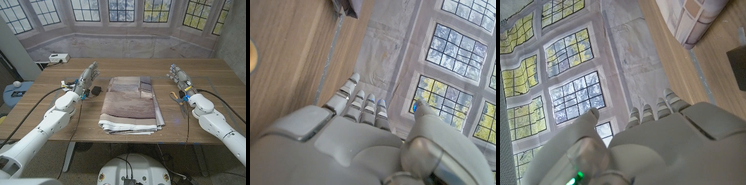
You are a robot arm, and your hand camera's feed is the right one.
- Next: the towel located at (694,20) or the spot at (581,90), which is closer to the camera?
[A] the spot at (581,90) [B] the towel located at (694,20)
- B
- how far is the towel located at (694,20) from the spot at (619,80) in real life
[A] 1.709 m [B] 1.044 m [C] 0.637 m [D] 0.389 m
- D
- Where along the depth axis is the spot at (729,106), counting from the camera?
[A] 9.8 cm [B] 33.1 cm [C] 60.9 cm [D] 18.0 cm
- D
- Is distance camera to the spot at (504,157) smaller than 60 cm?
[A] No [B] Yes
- A
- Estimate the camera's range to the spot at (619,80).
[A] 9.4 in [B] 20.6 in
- B
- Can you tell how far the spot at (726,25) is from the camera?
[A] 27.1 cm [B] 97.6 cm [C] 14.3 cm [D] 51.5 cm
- C
